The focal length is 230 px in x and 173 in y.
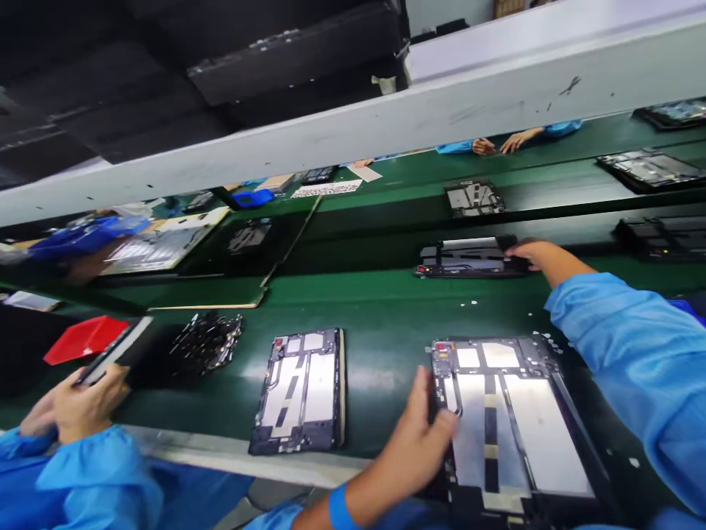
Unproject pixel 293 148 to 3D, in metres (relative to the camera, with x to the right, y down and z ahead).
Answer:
(-0.052, -0.141, 0.225)

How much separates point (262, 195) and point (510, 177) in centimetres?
104.9

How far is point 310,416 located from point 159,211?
1772 mm

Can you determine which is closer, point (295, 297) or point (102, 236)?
point (295, 297)

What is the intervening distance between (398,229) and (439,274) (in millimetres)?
239

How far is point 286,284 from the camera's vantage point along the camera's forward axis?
0.702 metres

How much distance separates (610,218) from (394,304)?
1.941 ft

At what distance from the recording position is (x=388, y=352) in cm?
46.9

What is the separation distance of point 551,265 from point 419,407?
336 millimetres

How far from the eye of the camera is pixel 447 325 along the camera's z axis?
1.500 feet

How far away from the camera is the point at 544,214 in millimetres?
571

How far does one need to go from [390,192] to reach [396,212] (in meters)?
0.201

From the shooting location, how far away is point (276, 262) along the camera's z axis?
0.787 m

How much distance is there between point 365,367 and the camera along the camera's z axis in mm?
467

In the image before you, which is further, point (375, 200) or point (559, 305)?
point (375, 200)

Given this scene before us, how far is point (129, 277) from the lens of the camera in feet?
3.651

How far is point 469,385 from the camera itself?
0.993 ft

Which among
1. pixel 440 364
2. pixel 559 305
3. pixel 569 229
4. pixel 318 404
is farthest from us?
pixel 569 229

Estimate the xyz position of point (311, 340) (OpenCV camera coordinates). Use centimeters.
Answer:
(-8.4, 21.4, 52.3)

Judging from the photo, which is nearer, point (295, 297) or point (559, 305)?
point (559, 305)

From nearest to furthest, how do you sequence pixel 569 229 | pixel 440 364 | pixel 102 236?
pixel 440 364 → pixel 569 229 → pixel 102 236

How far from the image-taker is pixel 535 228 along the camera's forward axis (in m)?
0.530

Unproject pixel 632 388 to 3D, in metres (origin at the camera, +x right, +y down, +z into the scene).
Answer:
(0.246, 0.145, 0.169)
